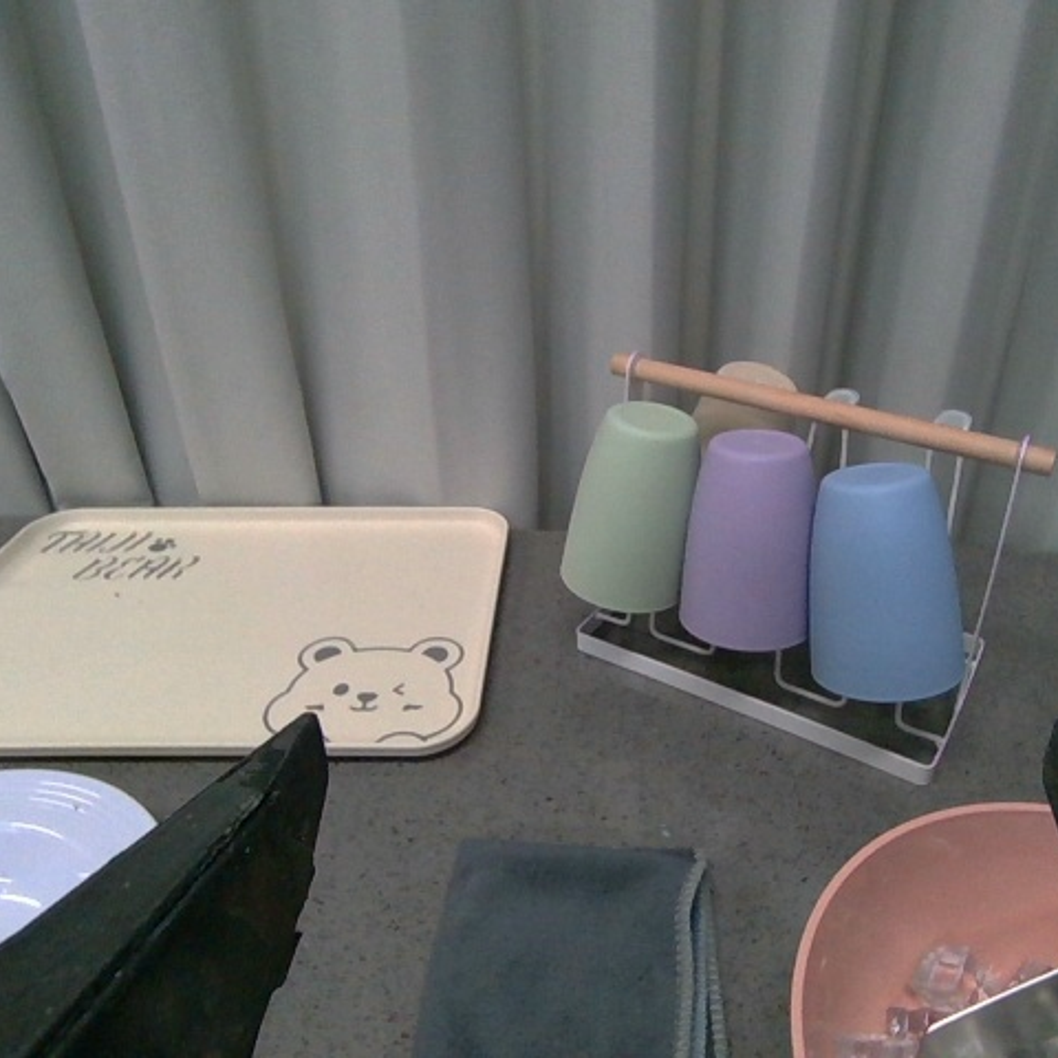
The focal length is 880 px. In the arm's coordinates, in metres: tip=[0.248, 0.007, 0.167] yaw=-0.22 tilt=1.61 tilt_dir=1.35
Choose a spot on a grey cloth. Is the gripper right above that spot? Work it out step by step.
Grey cloth: pixel (563, 951)
Where the gripper would land: below the image
Error right in the image ≈ -0.027 m
Error up in the image ≈ 0.172 m
Image right, in the arm's axes = (cos(yaw), sin(yaw)) = (cos(-0.22), sin(-0.22)) = (0.976, -0.218)
Image up, in the arm's axes = (-sin(yaw), cos(yaw)) = (0.218, 0.976)
Move = error right · image right + error up · image up = -0.027 · (0.976, -0.218) + 0.172 · (0.218, 0.976) = (0.011, 0.174) m
New position = tip + move = (0.248, 0.007) + (0.011, 0.174) = (0.259, 0.181) m
Length of the move = √(0.011² + 0.174²) = 0.174 m
Lined up (within 0.02 m)? 0.174 ≥ 0.02, so no
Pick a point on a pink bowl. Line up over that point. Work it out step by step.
Pink bowl: pixel (948, 937)
Where the gripper would land: below the image
Error right in the image ≈ 0.125 m
Error up in the image ≈ 0.151 m
Image right, in the arm's axes = (cos(yaw), sin(yaw)) = (cos(-0.22), sin(-0.22)) = (0.976, -0.218)
Image up, in the arm's axes = (-sin(yaw), cos(yaw)) = (0.218, 0.976)
Move = error right · image right + error up · image up = 0.125 · (0.976, -0.218) + 0.151 · (0.218, 0.976) = (0.155, 0.120) m
New position = tip + move = (0.248, 0.007) + (0.155, 0.120) = (0.403, 0.127) m
Length of the move = √(0.155² + 0.120²) = 0.196 m
Lined up before the move (within 0.02 m)? 0.196 ≥ 0.02, so no
